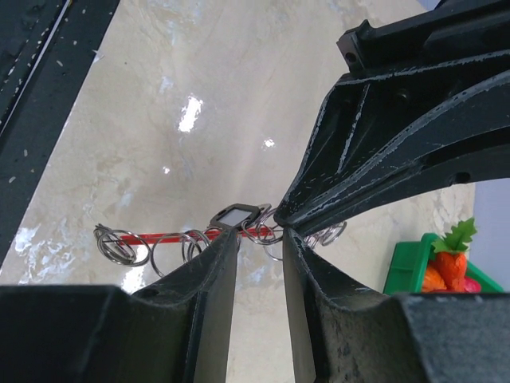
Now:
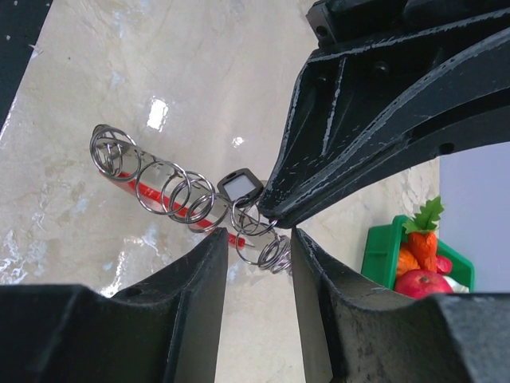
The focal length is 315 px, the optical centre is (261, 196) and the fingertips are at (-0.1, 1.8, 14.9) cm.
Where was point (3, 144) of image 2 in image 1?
[64, 139]
